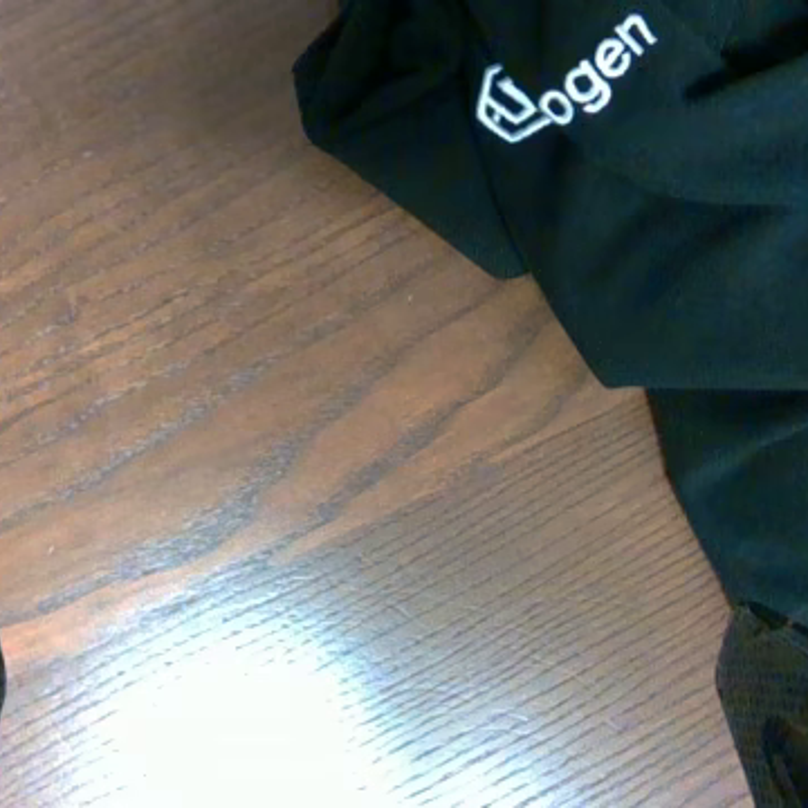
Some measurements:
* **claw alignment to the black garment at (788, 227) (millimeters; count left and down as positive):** (-123, -30)
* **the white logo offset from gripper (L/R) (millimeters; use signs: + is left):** -43
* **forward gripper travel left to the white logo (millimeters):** 144
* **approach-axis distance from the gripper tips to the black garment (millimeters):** 138
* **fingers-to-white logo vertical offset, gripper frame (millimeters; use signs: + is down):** -60
